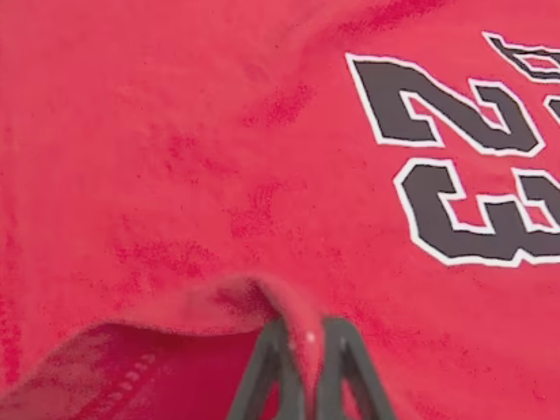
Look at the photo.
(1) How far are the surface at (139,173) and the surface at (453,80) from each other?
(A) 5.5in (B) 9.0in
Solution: (A) 5.5in
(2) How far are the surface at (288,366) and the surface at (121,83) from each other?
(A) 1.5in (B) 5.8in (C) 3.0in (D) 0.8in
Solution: (B) 5.8in
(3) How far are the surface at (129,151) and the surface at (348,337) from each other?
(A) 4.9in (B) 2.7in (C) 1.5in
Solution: (A) 4.9in
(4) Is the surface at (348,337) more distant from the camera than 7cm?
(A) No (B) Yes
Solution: (B) Yes
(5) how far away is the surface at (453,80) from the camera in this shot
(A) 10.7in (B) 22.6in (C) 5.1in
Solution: (A) 10.7in
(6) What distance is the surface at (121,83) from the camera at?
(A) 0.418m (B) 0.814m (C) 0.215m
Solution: (C) 0.215m
